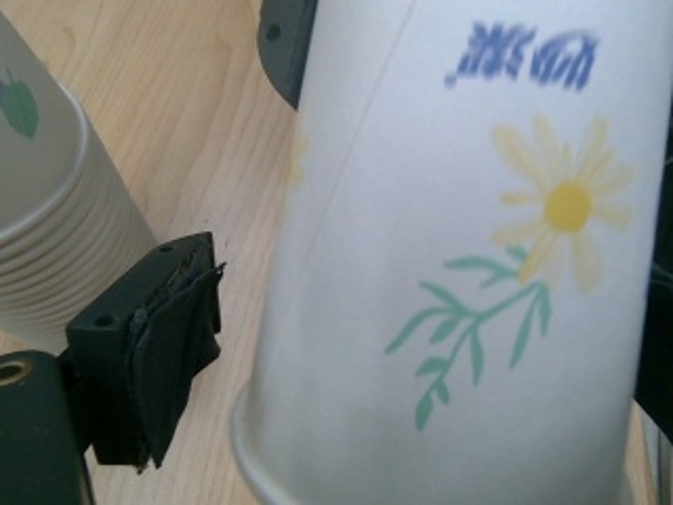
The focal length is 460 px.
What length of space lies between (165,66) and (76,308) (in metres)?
0.184

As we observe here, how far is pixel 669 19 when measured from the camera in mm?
60

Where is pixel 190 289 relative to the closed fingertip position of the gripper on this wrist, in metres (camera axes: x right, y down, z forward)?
(-0.041, -0.001, -0.027)

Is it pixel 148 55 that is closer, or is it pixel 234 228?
pixel 234 228

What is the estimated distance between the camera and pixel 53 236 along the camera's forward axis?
14.0 cm

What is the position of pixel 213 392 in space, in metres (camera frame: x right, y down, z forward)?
(-0.053, 0.061, 0.200)

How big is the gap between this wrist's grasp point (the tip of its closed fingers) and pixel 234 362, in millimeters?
119

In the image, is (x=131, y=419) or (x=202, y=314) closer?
(x=131, y=419)

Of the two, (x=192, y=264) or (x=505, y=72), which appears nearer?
(x=505, y=72)

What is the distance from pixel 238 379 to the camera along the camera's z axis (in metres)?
0.204

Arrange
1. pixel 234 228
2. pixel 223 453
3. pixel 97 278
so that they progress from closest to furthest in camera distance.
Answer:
1. pixel 97 278
2. pixel 223 453
3. pixel 234 228

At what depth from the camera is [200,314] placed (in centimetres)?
9.1

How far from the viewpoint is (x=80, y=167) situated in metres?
0.140

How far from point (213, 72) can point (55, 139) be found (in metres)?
0.182

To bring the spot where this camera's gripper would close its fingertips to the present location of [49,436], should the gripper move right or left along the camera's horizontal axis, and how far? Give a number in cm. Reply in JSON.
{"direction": "left", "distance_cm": 4.7}

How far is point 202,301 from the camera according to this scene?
9.2cm

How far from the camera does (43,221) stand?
13.4 centimetres

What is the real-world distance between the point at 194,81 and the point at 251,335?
17.0cm

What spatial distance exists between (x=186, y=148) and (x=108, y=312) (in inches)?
8.27

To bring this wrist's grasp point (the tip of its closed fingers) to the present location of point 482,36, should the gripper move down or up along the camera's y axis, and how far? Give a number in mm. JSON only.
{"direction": "up", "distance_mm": 35}

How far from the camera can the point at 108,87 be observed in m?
0.281

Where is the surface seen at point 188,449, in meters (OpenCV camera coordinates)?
(-0.061, 0.081, 0.189)

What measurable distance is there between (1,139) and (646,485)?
264 mm

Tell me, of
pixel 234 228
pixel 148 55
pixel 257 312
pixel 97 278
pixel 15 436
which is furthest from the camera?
pixel 148 55

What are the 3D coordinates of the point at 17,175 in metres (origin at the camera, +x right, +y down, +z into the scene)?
(-0.083, -0.020, 0.122)

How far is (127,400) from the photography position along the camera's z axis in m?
0.069

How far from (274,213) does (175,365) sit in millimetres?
169
